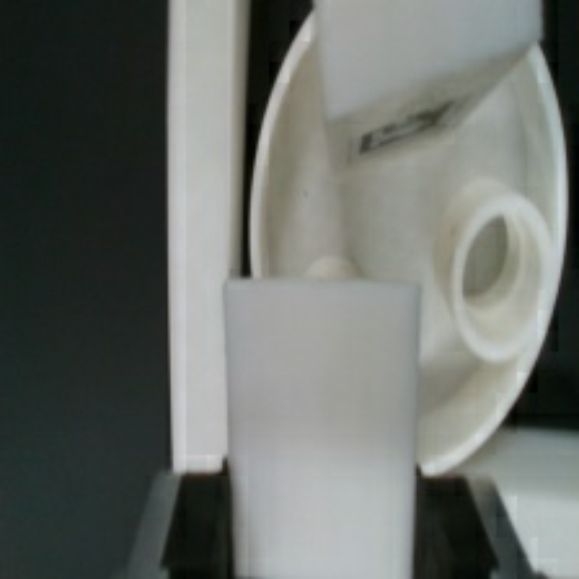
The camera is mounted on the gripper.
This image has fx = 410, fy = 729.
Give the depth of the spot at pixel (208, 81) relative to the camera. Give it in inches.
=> 5.0 in, roughly.
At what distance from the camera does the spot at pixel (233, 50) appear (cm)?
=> 12.6 cm, roughly.
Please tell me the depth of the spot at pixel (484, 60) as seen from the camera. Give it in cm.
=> It's 7.0 cm away.
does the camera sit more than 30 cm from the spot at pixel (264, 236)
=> No.
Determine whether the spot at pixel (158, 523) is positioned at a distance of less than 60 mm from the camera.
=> No.
